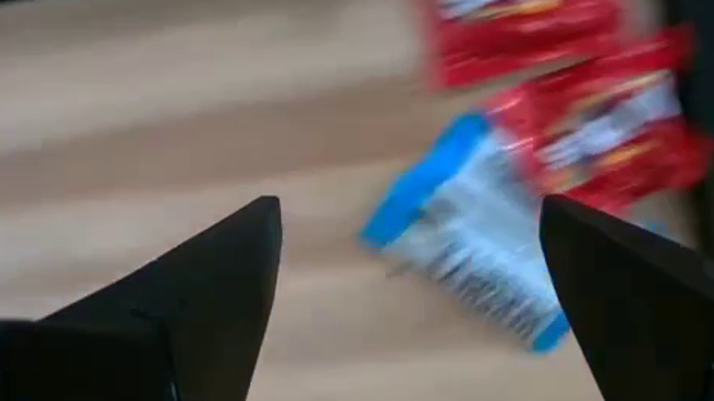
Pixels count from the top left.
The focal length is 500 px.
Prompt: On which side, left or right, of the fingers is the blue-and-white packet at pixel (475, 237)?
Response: Right.

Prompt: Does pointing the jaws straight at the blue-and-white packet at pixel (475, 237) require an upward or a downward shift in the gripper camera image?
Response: Down.

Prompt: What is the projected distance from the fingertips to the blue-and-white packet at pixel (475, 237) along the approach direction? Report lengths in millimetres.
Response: About 83 mm.

